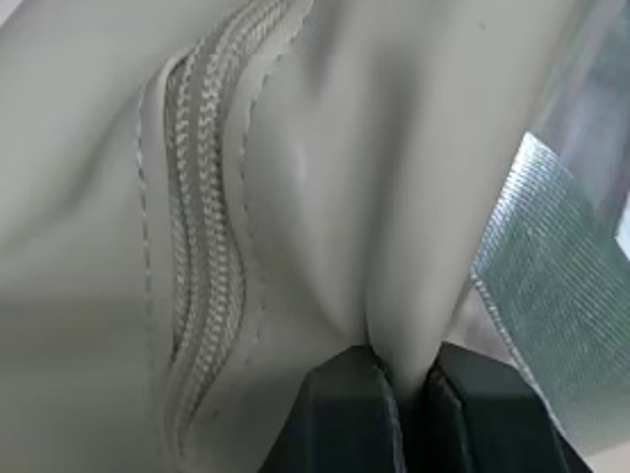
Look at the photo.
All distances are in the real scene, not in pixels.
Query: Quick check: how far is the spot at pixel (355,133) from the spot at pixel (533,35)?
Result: Roughly 2.6 centimetres.
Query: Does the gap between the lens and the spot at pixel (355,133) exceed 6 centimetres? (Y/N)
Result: Y.
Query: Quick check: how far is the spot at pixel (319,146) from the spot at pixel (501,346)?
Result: Roughly 3.8 centimetres.
